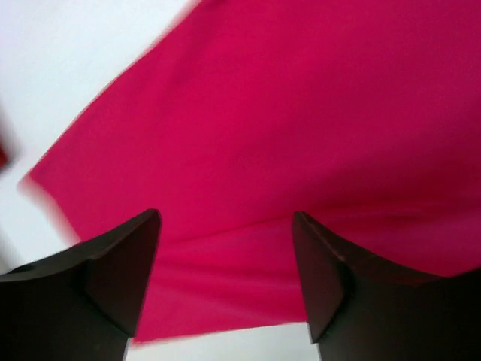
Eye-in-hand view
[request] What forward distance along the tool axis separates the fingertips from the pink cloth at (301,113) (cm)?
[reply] 10.5 cm
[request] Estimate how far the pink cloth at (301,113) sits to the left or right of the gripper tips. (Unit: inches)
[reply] right 2.2 in
